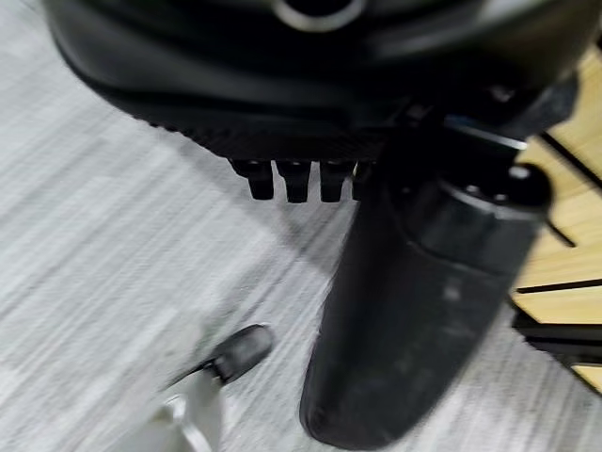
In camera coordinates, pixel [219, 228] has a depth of 0.602 m.
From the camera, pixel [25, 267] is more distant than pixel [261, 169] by 0.388 m.
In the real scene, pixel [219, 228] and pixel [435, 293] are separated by 0.594 m, point to point.
